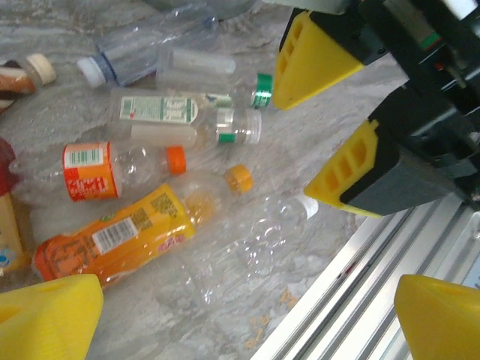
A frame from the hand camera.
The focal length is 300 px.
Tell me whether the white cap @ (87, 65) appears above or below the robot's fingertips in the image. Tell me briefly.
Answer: In the image, the white cap @ (87, 65) is above the robot's fingertips.
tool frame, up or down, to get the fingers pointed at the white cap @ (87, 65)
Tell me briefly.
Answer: It's up in the gripper's frame.
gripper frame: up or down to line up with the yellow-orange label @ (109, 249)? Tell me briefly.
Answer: It's down in the gripper's frame.
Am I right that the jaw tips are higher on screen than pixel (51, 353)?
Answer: Yes.
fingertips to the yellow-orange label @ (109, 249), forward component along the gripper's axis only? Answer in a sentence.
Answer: Along where the gripper points, the separation between its tips and the yellow-orange label @ (109, 249) is 12.5 cm.
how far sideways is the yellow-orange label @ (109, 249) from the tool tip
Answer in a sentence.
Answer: Measured left/right from the fingertips, the yellow-orange label @ (109, 249) sits 11.5 cm left.
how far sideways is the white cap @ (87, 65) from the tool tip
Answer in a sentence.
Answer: The arm's lateral step to align the jaws with the white cap @ (87, 65) is 18.0 cm left.
